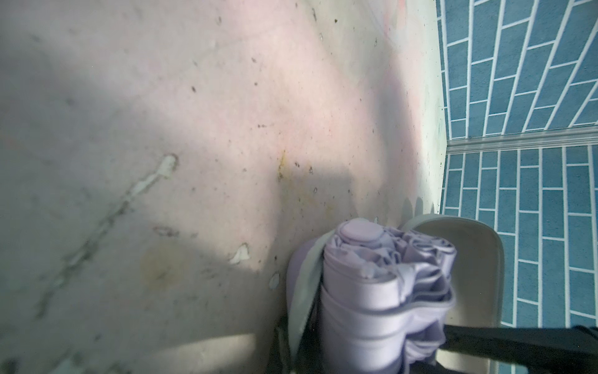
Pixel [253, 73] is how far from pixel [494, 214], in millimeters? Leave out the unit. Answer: 789
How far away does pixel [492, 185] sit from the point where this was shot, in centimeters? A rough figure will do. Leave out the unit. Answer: 62
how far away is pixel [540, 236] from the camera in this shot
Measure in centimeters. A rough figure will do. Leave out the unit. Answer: 53
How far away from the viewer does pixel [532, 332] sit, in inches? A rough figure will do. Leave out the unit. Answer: 4
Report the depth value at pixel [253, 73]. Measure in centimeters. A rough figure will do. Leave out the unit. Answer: 8
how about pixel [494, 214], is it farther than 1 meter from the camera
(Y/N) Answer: N
